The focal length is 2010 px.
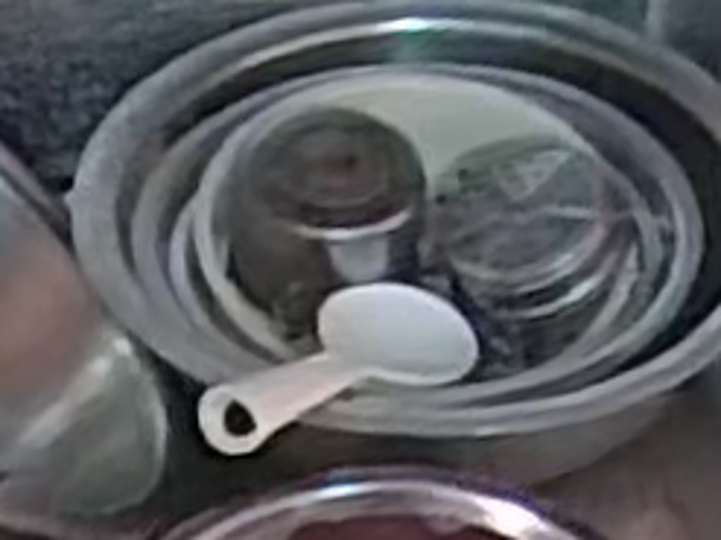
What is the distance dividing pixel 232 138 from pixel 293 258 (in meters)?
0.072

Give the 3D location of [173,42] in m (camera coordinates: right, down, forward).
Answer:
(-0.102, -0.125, 1.110)

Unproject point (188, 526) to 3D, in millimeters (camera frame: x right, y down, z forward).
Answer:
(-69, 104, 823)

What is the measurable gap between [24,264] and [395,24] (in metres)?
0.229

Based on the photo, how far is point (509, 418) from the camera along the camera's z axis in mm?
903

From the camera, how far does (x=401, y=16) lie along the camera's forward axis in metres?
1.061

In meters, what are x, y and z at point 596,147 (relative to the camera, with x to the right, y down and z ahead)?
(0.122, -0.063, 1.031)

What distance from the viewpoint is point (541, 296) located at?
0.993 meters

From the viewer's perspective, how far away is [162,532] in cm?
86.0

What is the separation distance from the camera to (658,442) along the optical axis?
3.221 ft

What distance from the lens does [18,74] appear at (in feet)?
3.632

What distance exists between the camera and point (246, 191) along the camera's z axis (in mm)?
1011

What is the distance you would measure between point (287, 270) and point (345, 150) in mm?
66

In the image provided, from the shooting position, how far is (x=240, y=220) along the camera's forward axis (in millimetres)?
1009

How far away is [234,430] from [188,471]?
81 millimetres

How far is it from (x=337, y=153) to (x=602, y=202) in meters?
0.134

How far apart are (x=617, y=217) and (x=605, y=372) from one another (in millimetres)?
113

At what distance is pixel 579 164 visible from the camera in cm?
99.4
